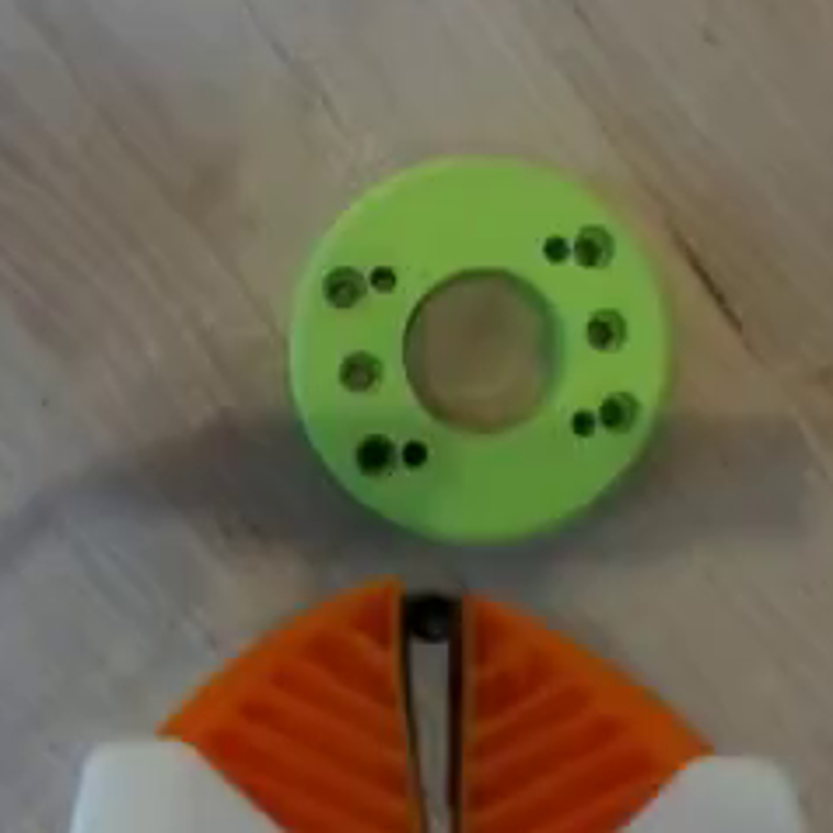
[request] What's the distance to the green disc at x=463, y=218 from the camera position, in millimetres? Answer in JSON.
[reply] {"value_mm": 287}
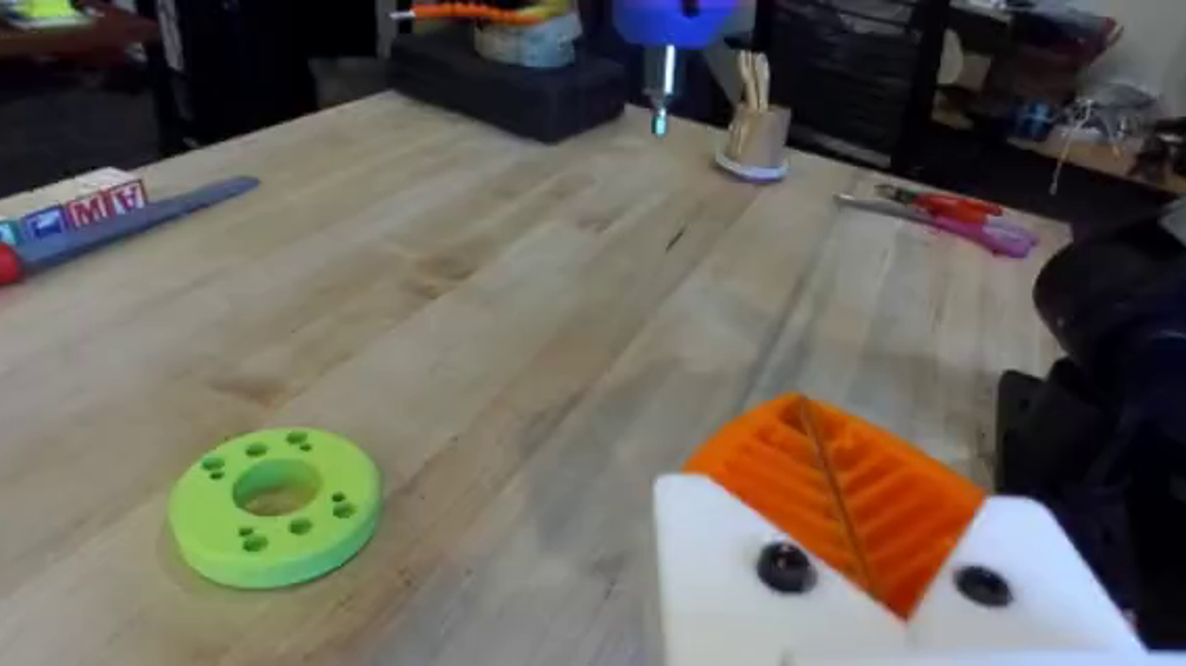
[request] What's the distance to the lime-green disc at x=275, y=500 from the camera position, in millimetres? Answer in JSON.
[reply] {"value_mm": 361}
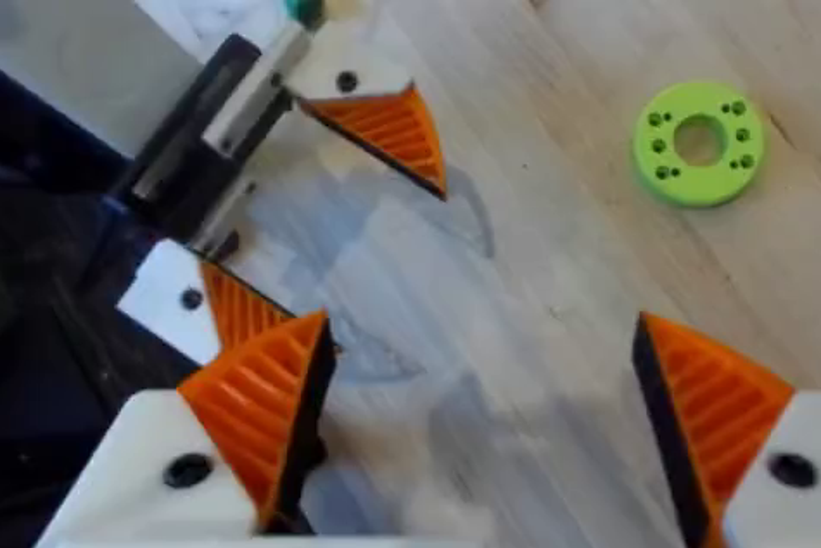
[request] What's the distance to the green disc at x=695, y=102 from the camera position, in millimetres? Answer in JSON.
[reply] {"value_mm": 443}
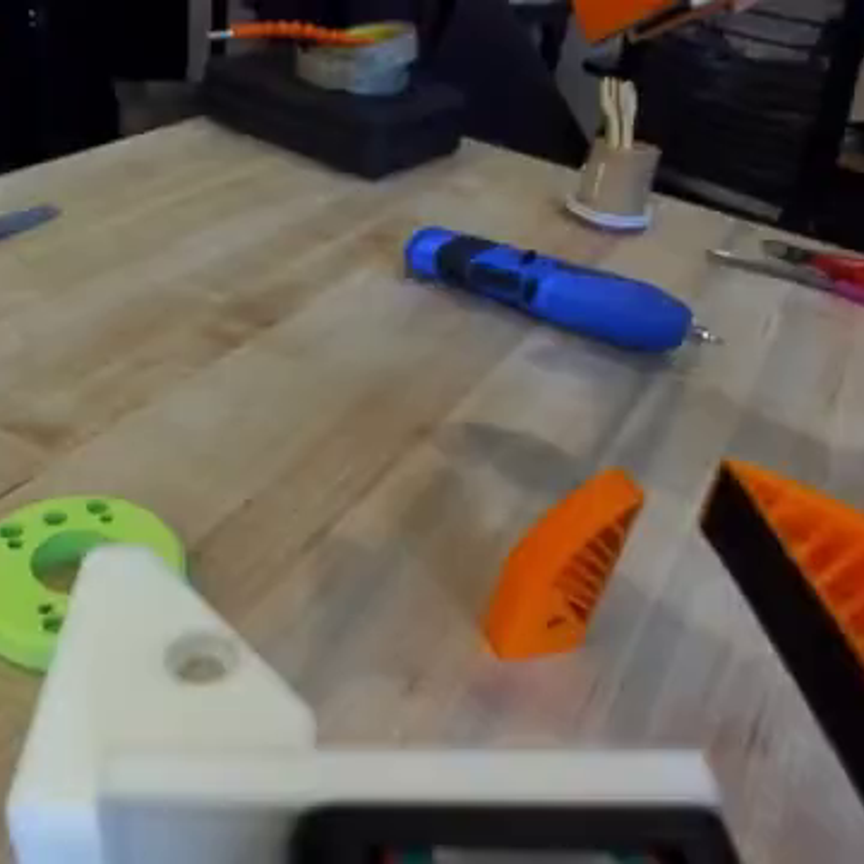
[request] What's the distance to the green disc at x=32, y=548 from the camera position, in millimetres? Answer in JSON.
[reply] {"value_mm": 367}
